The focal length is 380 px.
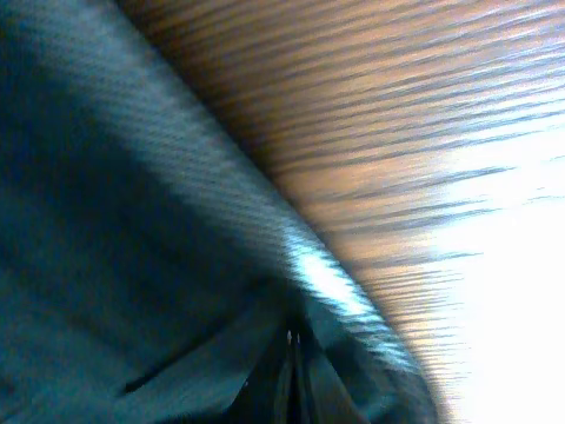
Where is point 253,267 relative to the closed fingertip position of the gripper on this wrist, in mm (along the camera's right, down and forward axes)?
(-10, -19, 11)

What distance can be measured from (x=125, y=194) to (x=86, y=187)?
1.2 centimetres

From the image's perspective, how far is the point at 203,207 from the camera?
10.0 centimetres

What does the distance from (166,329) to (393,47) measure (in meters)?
0.10

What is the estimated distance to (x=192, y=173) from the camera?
97 millimetres

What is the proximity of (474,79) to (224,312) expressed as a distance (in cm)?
8.9

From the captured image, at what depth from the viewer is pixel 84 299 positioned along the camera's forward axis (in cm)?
12.4

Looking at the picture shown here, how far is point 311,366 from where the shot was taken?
7.2cm

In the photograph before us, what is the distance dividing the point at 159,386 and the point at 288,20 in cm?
12.5

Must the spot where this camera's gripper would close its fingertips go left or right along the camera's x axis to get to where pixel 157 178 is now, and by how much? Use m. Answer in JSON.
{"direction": "left", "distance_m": 0.034}

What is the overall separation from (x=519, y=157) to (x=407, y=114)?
0.085ft

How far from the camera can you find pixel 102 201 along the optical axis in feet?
0.35

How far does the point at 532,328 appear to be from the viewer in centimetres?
9.8

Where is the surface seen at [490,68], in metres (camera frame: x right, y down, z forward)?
(0.042, -0.029, 0.075)

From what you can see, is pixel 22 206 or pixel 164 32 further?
pixel 22 206

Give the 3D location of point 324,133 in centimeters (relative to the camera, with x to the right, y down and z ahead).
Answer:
(1.0, -1.8, 8.8)

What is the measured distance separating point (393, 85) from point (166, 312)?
9.2 centimetres

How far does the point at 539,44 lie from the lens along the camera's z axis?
0.236 ft

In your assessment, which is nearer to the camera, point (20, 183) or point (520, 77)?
point (520, 77)

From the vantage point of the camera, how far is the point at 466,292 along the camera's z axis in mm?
98

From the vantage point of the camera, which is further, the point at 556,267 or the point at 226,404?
the point at 226,404

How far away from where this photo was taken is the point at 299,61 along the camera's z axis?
0.270ft

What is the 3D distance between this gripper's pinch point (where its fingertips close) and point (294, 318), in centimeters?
1.5

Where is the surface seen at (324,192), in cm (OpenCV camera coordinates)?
(1.0, -0.5, 9.4)

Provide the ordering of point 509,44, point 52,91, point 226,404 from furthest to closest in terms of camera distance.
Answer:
point 226,404 > point 52,91 > point 509,44

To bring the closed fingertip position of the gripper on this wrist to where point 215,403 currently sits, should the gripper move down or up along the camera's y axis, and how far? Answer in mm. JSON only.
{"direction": "down", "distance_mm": 32}

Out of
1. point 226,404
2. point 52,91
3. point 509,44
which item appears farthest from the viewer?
point 226,404
